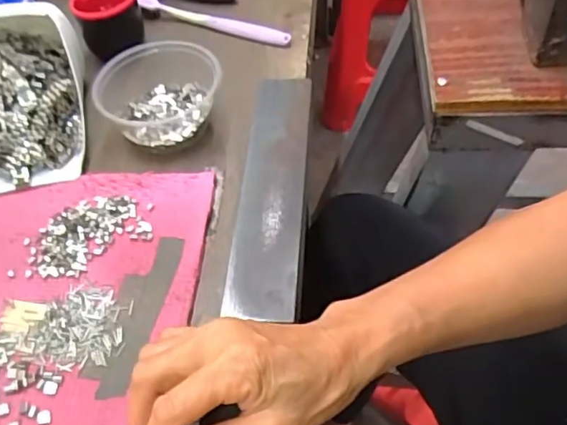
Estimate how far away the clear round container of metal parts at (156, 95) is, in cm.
49.1
